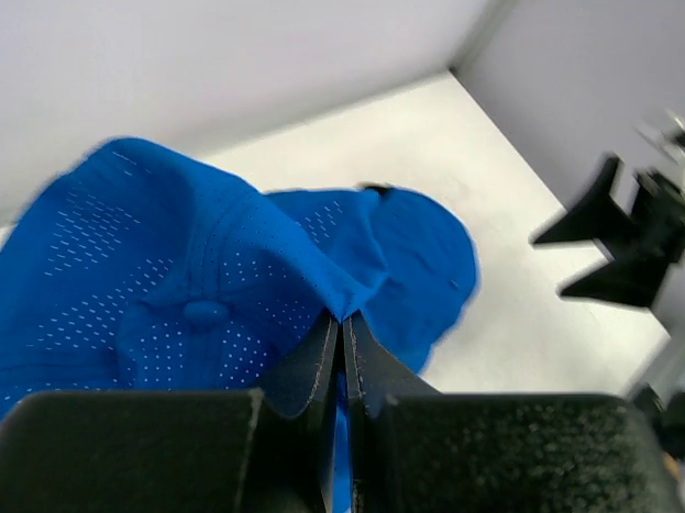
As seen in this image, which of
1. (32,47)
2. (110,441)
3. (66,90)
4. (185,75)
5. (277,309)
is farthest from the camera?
(185,75)

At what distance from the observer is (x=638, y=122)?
78.6cm

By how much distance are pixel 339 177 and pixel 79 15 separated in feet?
1.36

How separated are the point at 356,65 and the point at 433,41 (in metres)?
0.20

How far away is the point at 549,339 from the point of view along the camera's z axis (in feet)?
2.41

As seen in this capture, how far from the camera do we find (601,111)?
2.710 ft

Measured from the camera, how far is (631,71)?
0.76 meters

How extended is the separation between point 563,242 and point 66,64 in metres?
0.57

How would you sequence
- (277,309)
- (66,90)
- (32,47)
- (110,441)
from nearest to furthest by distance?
1. (110,441)
2. (277,309)
3. (32,47)
4. (66,90)

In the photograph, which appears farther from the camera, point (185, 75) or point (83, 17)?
point (185, 75)

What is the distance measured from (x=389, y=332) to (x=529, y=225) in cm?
52.7

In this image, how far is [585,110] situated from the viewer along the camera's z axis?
0.85m

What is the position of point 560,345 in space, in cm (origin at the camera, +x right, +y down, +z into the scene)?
(37.6, 15.4, 73.5)

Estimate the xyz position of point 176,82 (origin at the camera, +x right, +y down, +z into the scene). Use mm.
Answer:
(-213, -222, 555)

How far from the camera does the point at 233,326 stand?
0.566 ft

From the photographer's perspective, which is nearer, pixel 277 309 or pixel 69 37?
pixel 277 309

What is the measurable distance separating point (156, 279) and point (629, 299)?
415mm

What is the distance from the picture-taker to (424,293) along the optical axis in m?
0.42

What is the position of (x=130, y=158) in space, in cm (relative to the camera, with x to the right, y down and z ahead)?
(-8.9, -4.1, 18.2)

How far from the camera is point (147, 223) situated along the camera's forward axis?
18.3 cm

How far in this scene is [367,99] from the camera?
846mm

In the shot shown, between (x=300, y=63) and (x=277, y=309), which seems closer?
(x=277, y=309)

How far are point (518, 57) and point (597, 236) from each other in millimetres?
590
